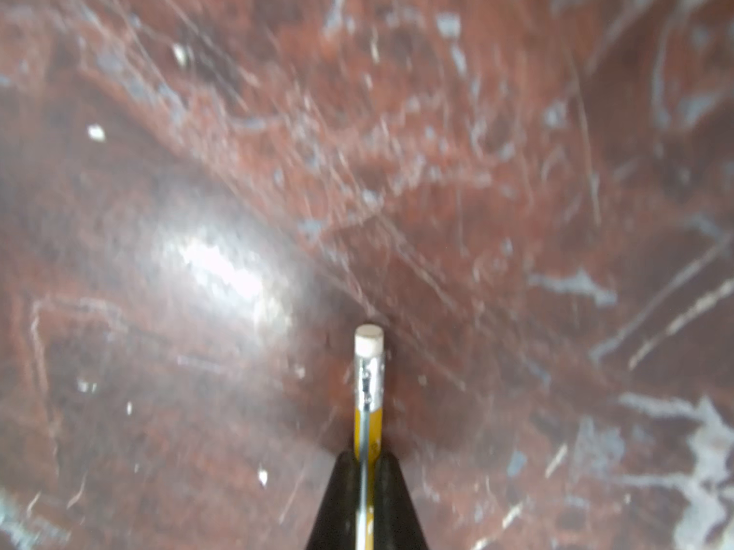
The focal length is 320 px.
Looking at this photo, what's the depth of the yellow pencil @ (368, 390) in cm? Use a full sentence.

The range from the camera to the yellow pencil @ (368, 390) is 8.7 cm.

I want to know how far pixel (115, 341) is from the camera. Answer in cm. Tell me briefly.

The depth of pixel (115, 341) is 8.9 cm.

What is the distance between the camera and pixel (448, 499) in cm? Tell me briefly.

The picture puts pixel (448, 499) at a depth of 10.2 cm.

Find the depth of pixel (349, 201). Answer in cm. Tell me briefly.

The distance between the lens and pixel (349, 201) is 7.5 cm.

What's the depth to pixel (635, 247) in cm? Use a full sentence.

The estimated depth of pixel (635, 247) from the camera is 7.6 cm.

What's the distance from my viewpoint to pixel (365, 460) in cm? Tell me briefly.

The picture puts pixel (365, 460) at a depth of 9.2 cm.

